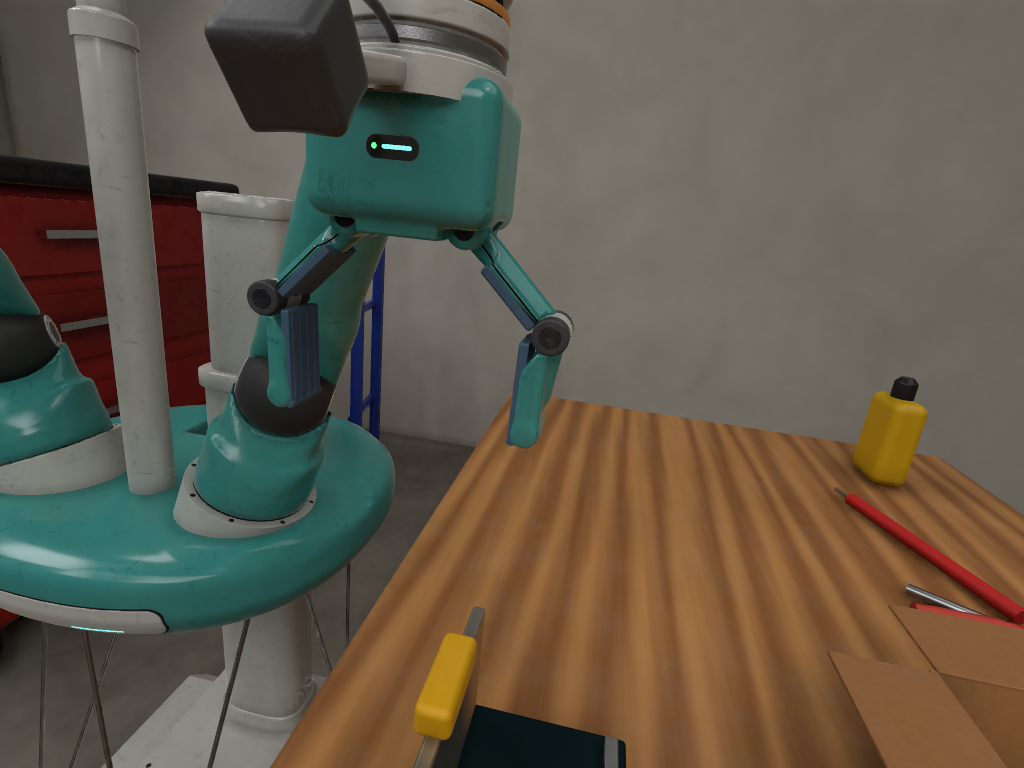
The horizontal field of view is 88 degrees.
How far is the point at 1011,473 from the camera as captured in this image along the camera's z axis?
2472mm

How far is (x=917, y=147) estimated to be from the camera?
219.6 cm

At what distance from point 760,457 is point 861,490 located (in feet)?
0.49

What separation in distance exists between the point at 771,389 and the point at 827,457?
177.0 cm

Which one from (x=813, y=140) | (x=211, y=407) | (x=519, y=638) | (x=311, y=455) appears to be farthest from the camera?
(x=813, y=140)

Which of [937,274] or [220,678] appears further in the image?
[937,274]

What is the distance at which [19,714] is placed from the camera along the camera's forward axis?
1.24 metres

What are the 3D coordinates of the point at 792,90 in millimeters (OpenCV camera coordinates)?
(1178, -1232, 2222)

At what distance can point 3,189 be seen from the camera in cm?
121.0

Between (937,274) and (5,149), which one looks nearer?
(937,274)

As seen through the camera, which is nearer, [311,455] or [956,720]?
[956,720]

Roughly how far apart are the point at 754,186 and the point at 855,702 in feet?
8.07

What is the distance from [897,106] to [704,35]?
0.84 m

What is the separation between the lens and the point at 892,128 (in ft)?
7.20

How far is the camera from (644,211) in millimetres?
2454

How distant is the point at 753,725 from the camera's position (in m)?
0.40

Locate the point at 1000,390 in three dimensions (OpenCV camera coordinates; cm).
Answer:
(220.2, 2.9, 238.6)

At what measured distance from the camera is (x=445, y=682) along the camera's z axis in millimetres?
247

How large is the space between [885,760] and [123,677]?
1704mm

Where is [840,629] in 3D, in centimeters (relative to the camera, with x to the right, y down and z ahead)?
(31.7, 23.7, 51.1)

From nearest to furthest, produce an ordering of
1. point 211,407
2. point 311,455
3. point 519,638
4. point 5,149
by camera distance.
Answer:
point 519,638
point 311,455
point 211,407
point 5,149

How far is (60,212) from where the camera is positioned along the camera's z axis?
4.356 feet

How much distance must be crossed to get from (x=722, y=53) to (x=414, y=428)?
7.572ft
